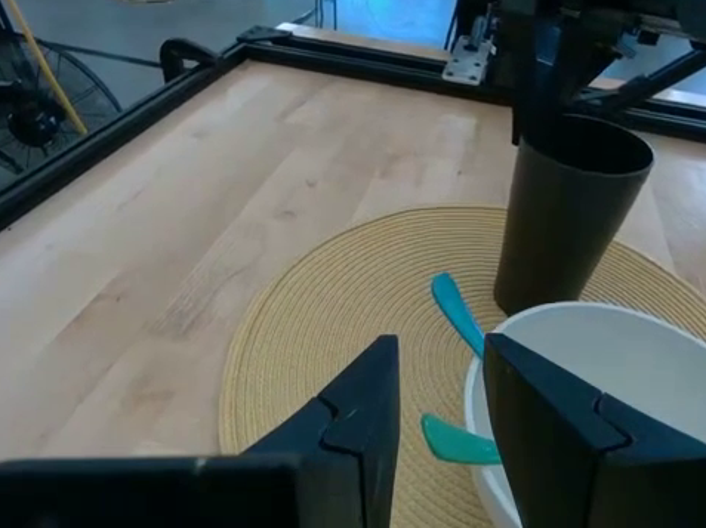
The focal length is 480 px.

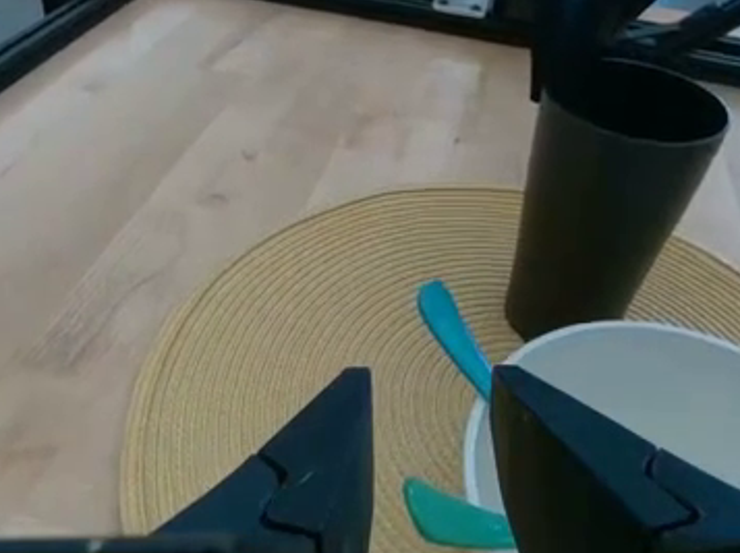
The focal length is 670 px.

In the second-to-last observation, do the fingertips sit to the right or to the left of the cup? Left.
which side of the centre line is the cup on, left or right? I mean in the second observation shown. Right.
